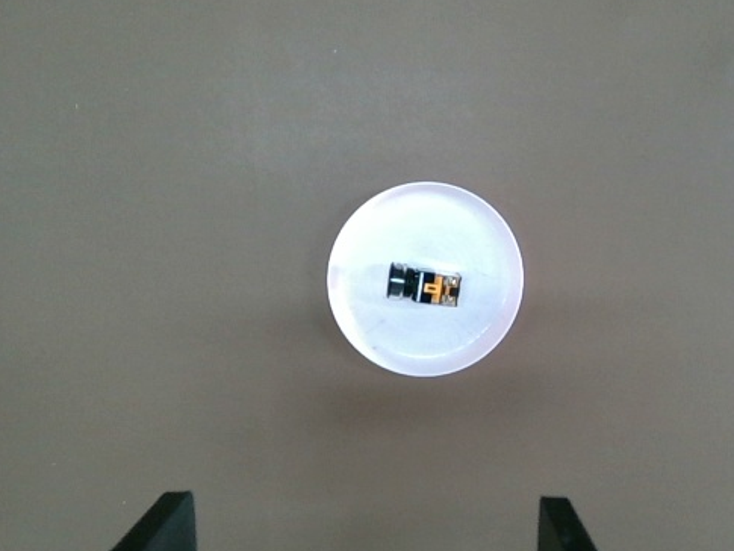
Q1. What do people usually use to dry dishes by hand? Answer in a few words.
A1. A tea towel

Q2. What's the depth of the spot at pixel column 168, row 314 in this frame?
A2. about 58.0 centimeters

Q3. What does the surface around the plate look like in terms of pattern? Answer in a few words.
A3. Plain, with a few tiny specks

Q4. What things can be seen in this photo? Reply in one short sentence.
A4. A small black and orange object on a pale round plate, a plain brownish-grey surface, and two dark gripper tips at the bottom edge.

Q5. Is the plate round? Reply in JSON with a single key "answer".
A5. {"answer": "yes"}

